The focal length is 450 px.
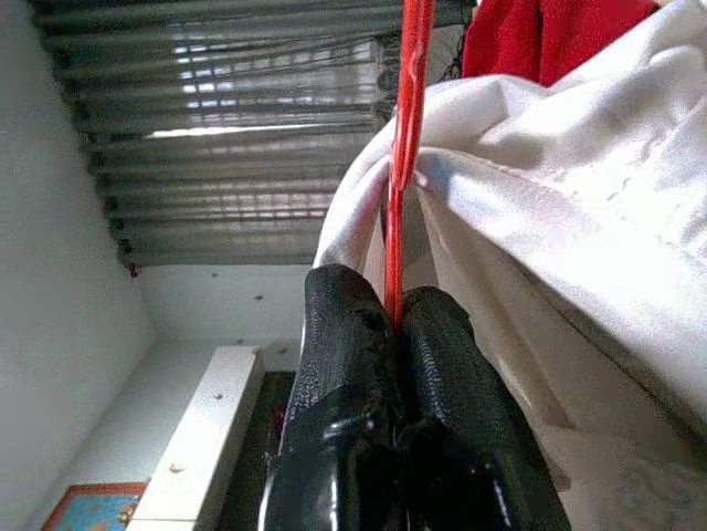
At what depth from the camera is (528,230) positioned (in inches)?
3.84

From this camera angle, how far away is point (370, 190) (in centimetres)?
10.4

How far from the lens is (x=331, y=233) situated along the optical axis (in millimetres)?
106

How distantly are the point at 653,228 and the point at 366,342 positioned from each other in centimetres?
6.2

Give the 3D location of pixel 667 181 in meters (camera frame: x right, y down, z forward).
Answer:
(0.063, -0.016, 0.090)

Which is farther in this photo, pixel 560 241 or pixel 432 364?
pixel 560 241

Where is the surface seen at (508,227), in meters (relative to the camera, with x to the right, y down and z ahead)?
(0.034, -0.007, 0.099)

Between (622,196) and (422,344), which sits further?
(622,196)

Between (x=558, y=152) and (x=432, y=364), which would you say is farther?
(x=558, y=152)

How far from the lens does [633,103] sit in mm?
100

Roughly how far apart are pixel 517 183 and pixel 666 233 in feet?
0.099

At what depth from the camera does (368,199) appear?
0.104 m

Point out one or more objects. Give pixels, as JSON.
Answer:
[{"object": "thin red hanger", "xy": [407, 133]}]

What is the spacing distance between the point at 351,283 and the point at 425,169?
4.0 cm

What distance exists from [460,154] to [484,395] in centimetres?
6.5

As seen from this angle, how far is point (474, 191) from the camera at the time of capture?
0.334 ft

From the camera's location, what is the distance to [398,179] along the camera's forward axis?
0.295 ft

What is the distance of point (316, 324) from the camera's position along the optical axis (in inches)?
2.95
